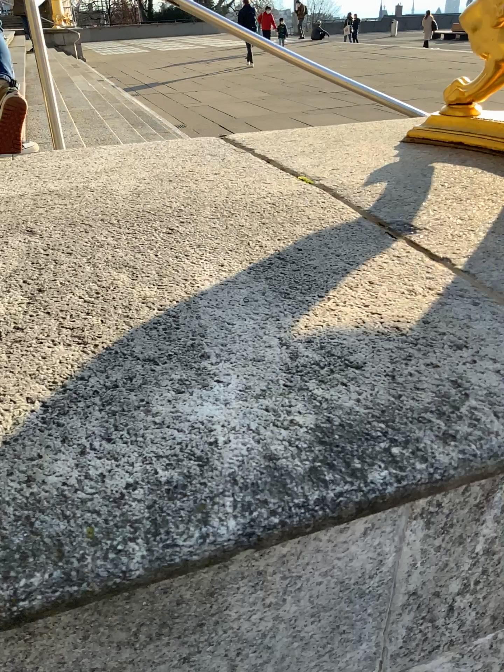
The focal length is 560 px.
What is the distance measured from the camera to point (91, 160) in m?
1.39

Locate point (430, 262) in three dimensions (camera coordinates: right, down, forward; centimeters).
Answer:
(25, -9, 79)

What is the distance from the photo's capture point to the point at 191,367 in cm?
58

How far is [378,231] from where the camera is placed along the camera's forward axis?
89 cm

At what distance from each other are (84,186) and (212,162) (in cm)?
32

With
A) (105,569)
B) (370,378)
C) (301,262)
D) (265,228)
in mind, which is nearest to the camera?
(105,569)

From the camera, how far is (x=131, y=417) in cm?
51

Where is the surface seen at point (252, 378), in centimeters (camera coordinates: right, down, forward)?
(0, 5, 56)

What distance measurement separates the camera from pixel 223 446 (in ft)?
1.57

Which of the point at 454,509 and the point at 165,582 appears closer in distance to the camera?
the point at 165,582

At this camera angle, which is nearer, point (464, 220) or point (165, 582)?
point (165, 582)

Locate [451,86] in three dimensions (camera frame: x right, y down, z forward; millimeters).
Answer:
(511, -617, 1418)

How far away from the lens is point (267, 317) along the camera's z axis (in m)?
0.66

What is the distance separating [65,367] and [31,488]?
16 centimetres

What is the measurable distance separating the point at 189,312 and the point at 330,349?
7.0 inches

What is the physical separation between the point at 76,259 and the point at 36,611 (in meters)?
0.53

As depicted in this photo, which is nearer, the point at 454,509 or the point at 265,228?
the point at 454,509

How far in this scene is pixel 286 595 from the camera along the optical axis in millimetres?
666

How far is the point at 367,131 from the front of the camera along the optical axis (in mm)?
1660

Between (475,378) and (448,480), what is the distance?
136 mm

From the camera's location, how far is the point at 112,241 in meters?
0.86

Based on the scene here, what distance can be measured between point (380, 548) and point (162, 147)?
47.2 inches

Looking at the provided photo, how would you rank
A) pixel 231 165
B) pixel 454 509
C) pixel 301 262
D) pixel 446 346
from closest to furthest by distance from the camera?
pixel 446 346, pixel 454 509, pixel 301 262, pixel 231 165
